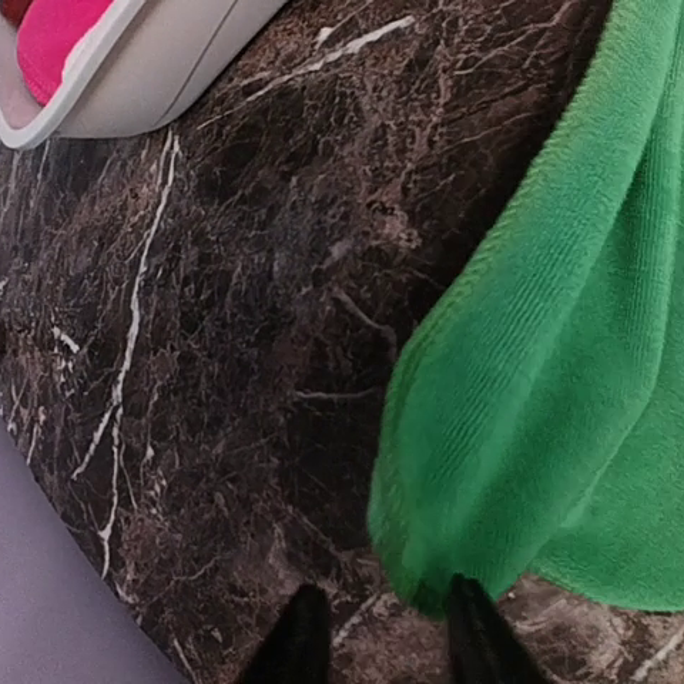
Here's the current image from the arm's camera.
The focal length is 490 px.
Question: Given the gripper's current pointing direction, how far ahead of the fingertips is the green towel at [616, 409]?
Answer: Roughly 4.9 cm.

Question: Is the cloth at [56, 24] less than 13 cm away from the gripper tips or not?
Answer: No.

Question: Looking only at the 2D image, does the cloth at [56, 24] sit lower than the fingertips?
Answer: No.

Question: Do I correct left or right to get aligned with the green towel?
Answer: Right.

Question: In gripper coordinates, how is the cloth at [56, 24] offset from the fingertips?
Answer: Left by 17.0 cm / up by 16.6 cm / forward by 16.4 cm.

